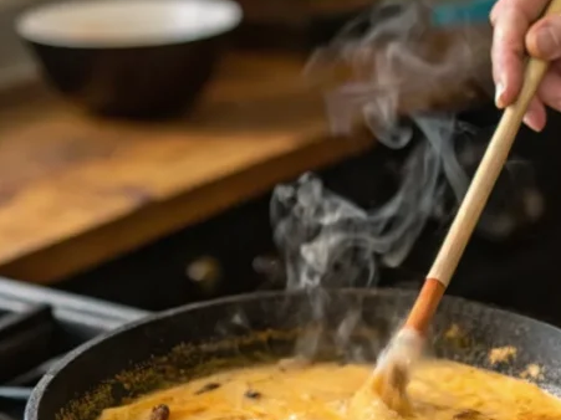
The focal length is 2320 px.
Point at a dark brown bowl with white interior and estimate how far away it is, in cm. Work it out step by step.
Position in the image: (131, 47)
Edge pixels: (34, 54), (225, 45)
Size in pixels = sqrt((225 - 34)**2 + (54 - 45)**2) = 191 px
Actual size ~ 13.9 cm
Depth = focal length * actual size / size in pixels = 2320 * 13.9 / 191 = 168.8 cm
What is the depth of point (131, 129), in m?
1.68
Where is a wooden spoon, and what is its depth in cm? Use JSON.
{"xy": [477, 196], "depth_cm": 111.9}
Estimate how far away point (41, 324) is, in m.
1.27
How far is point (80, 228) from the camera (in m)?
1.45
